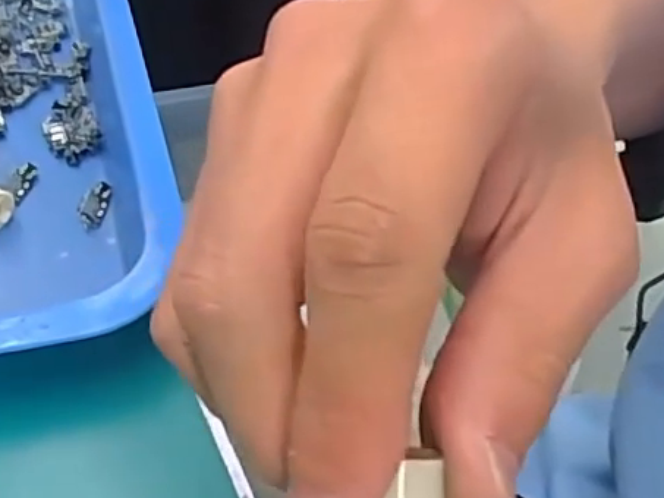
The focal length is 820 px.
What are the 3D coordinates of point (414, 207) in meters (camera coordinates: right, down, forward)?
(0.011, -0.006, 0.117)

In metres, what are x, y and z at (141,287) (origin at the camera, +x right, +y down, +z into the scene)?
(-0.072, 0.015, 0.305)

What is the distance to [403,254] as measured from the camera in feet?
0.375

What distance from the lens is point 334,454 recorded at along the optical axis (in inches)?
4.60

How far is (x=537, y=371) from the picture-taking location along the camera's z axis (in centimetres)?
13.8

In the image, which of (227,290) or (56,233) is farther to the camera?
(56,233)

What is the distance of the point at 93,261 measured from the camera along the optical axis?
1.162 ft

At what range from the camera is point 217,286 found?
0.407ft

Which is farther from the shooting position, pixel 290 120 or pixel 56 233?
pixel 56 233

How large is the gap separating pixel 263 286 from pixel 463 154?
3.5 cm

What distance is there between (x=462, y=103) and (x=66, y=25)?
38.9cm

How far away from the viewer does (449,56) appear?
127 millimetres

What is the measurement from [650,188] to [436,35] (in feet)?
0.897

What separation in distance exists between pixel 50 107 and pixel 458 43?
328 millimetres

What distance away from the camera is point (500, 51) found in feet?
0.426

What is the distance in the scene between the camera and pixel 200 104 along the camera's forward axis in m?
0.966

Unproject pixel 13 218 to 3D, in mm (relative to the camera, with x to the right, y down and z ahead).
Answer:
(-147, -14, 362)

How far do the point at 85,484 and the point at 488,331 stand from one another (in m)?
0.202

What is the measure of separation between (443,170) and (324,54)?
0.033 m

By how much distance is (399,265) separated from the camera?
0.114m
